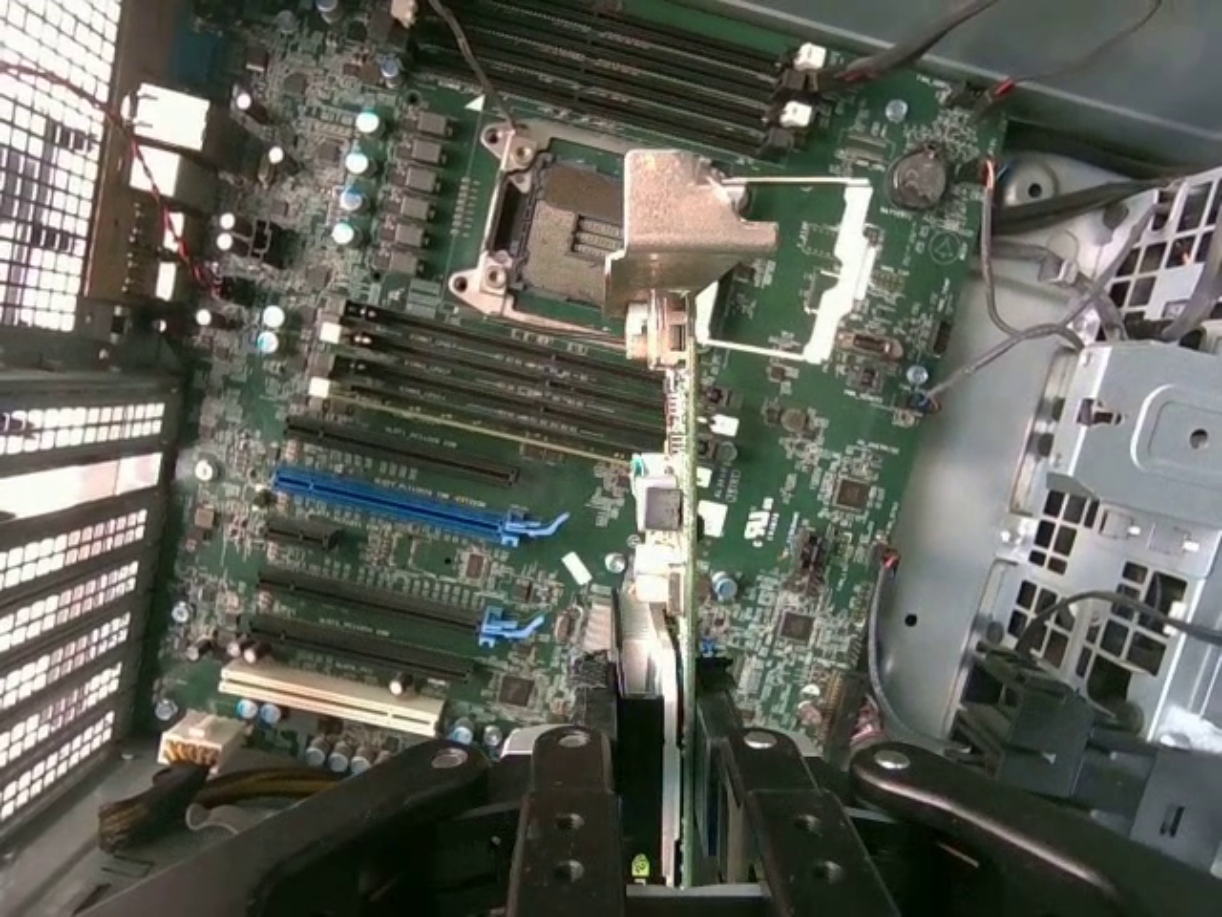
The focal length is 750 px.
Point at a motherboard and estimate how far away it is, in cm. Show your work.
Position in the image: (472, 478)
Opposite edges: (189, 366), (921, 412)
Span in the image = √((921 − 189)² + (412 − 366)²) = 733 px
True span ≈ 28.9 cm
Depth = focal length × true span ÷ span in the image = 750 × 28.9 ÷ 733 = 29.6 cm
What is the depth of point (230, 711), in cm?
30.5
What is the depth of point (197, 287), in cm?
28.1
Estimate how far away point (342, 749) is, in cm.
30.6
